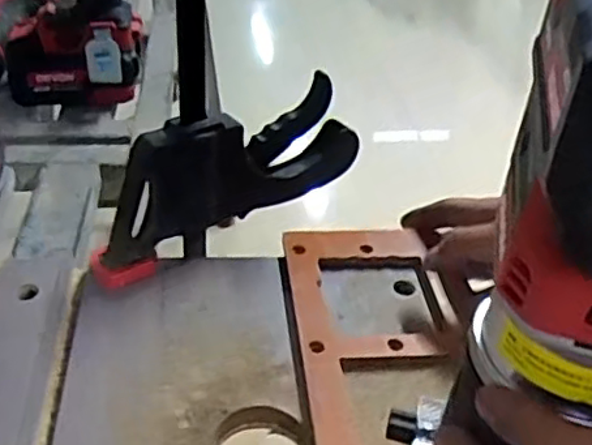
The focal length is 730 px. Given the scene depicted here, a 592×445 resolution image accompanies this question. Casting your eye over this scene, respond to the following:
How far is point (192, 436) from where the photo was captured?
0.380 metres

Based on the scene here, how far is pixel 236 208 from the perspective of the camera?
0.493m

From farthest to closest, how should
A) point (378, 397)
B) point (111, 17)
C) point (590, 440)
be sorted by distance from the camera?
1. point (111, 17)
2. point (378, 397)
3. point (590, 440)

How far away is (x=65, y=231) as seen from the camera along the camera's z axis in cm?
52.8

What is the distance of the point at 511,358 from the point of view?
0.269m

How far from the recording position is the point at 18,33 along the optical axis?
25.97 inches

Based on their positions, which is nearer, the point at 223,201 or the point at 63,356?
the point at 63,356

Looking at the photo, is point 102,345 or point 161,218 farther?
point 161,218

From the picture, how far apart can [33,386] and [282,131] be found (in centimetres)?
22.2

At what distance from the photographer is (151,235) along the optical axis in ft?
1.542

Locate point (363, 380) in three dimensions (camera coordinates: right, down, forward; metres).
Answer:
(0.037, 0.089, 0.416)

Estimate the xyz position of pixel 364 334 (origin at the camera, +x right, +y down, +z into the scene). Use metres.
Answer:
(0.041, 0.067, 0.444)

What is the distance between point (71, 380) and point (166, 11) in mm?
541

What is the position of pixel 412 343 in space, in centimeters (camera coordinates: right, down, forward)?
(6.7, 7.0, 43.0)

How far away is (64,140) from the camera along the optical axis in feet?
2.025

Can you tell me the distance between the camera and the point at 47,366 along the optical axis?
0.418 metres

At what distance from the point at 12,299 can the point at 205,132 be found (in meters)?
0.158

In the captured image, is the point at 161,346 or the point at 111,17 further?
the point at 111,17

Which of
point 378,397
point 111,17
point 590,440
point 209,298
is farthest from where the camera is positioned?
point 111,17

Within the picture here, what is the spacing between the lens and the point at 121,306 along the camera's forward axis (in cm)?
44.7

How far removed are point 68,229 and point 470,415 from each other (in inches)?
13.32

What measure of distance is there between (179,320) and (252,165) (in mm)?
115

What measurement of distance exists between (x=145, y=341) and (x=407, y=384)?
0.504 ft
